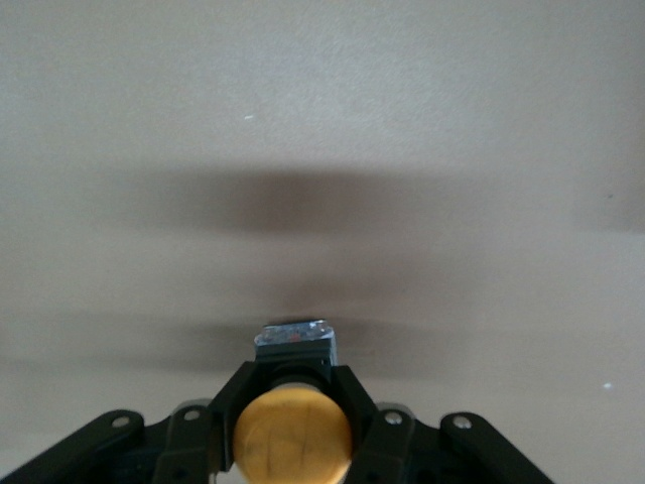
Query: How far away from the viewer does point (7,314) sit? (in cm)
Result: 20.0 cm
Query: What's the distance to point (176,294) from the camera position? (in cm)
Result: 19.8 cm
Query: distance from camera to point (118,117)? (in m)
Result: 0.178 m
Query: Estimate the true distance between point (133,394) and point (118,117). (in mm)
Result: 145 mm
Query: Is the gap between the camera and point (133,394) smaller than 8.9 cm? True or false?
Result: false
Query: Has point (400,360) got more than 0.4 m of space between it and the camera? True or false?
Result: false
